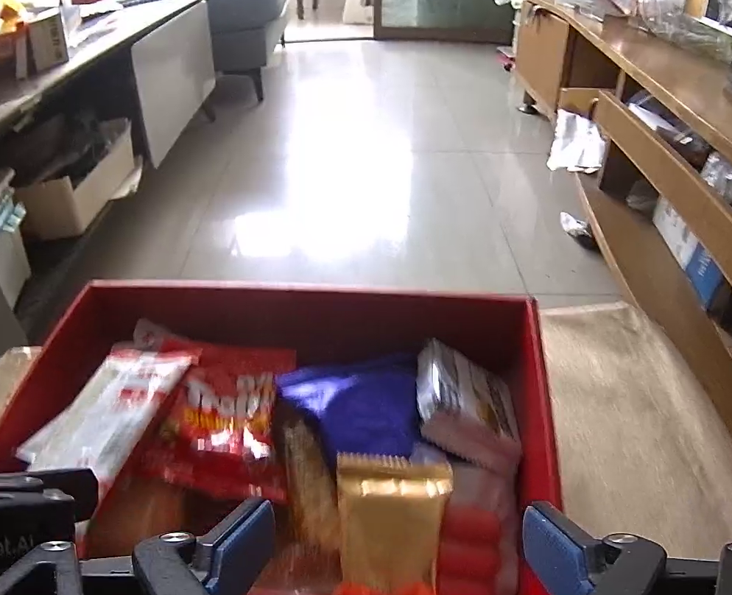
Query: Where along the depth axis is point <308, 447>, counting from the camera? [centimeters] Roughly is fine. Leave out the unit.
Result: 26
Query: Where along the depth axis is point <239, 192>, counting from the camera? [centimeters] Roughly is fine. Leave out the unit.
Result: 114
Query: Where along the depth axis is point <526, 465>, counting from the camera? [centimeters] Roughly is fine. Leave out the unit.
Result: 25
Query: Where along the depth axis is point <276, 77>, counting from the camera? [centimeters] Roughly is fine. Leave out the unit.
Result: 188
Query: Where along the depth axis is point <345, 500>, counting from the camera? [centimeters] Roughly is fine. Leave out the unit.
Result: 22
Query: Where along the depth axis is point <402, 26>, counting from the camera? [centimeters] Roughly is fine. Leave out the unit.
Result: 243
